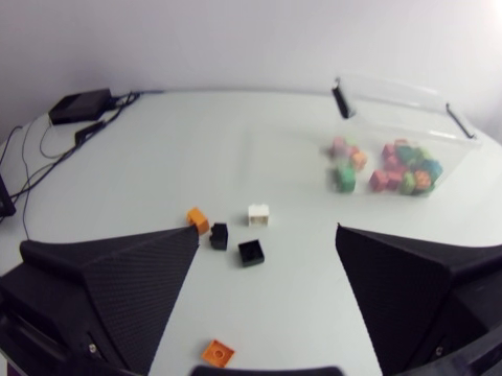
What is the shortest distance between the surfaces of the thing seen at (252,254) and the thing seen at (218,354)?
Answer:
115 millimeters
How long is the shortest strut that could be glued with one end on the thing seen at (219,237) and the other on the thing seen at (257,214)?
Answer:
38 millimeters
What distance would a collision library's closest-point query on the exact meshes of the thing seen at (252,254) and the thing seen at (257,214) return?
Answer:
40 millimeters
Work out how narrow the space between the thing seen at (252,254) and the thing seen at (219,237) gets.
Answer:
18 millimeters
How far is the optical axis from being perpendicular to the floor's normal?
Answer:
50 degrees
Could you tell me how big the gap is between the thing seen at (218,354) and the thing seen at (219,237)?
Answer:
138 millimeters
